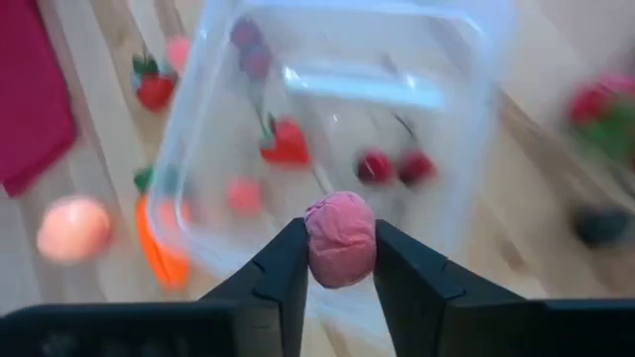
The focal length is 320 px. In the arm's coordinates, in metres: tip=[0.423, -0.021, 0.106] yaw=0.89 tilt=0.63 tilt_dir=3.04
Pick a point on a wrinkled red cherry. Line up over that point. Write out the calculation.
Wrinkled red cherry: pixel (373, 173)
Where the gripper would land: (349, 234)
Offset right in the picture ≈ -0.013 m (measured in the arm's xy plane; from this camera angle, the point appears right of the landing spot)
Offset up in the picture ≈ 0.040 m
Picture right, in the arm's axes = (cos(yaw), sin(yaw)) = (cos(0.89), sin(0.89)) = (0.629, 0.777)
Picture up, in the arm's axes = (-sin(yaw), cos(yaw)) = (-0.777, 0.629)
Move = offset right * picture right + offset up * picture up = -0.013 * (0.629, 0.777) + 0.040 * (-0.777, 0.629) = (-0.039, 0.015) m
New position = tip + move = (0.423, -0.021) + (-0.039, 0.015) = (0.384, -0.006) m
Length of the move = sqrt((-0.039)^2 + 0.015^2) = 0.042 m
Lined up before the move (within 0.02 m)? 0.042 >= 0.02, so no
